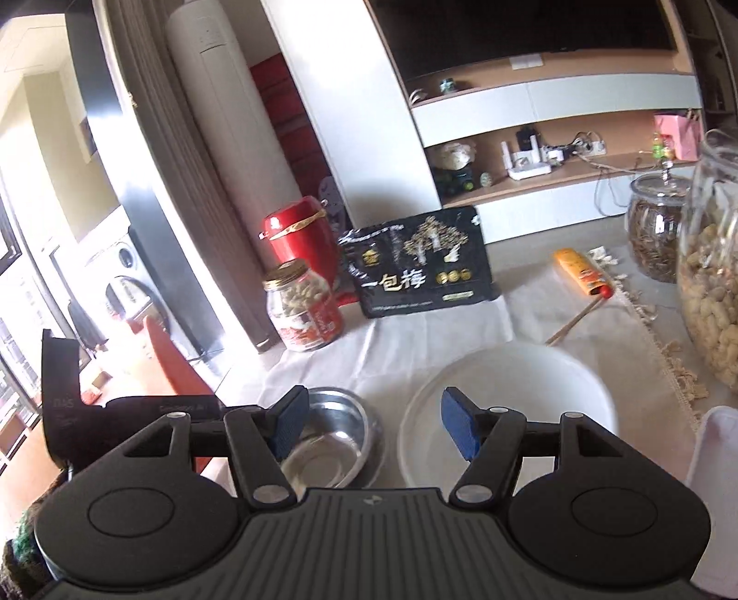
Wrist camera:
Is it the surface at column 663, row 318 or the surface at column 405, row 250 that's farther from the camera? The surface at column 405, row 250.
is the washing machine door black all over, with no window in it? no, it has a round window
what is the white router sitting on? the white router is on a shelf under the tv.
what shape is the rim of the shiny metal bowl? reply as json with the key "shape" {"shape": "round"}
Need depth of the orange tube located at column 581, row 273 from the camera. 48.1 centimeters.
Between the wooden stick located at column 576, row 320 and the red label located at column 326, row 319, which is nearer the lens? The wooden stick.
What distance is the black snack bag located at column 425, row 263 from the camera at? 55.3 centimeters.
